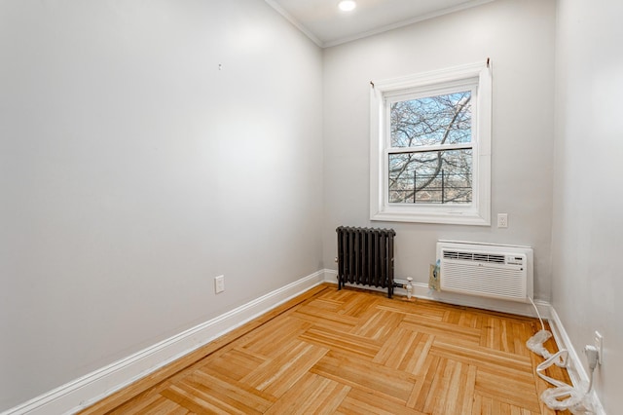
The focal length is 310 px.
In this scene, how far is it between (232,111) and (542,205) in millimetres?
2651

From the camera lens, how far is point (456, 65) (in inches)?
115

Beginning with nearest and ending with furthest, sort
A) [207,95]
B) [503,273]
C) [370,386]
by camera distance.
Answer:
[370,386] → [207,95] → [503,273]

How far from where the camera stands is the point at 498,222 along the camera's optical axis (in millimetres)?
2787

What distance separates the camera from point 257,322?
8.54 feet

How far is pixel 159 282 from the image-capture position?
1971mm

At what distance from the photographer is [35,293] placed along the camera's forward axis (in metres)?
1.45

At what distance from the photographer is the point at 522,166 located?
105 inches

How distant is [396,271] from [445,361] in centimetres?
132

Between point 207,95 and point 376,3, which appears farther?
point 376,3

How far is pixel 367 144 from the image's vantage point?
3381mm

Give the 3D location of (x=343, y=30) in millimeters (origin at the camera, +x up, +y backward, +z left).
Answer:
(1854, -3299, -332)

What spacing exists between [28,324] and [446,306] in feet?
9.80

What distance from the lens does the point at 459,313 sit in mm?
2777

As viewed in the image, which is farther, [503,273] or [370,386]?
[503,273]

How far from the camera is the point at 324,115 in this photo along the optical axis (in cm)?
364

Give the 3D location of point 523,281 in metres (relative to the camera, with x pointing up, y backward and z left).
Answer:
(-0.61, -2.59, -1.75)

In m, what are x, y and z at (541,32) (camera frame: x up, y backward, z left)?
(1.43, -2.56, -1.88)

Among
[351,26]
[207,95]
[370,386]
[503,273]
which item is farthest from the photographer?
[351,26]

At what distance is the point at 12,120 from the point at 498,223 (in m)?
3.33

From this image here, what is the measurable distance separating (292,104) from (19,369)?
2.73m

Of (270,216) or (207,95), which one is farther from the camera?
(270,216)

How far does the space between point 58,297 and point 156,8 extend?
1725mm
